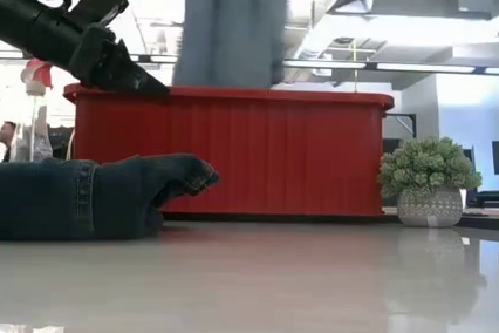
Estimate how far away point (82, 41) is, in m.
0.348
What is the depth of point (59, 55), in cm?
41.2
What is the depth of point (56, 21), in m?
0.405
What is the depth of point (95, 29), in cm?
34.8
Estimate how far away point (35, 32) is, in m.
0.401
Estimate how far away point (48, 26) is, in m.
0.402
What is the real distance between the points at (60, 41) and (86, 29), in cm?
7.4
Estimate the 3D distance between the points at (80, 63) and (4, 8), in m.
0.120
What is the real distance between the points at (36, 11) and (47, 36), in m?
0.028
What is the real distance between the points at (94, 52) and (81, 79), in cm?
2.7
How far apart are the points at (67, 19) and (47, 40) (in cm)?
3.2
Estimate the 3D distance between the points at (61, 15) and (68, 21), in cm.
0.9
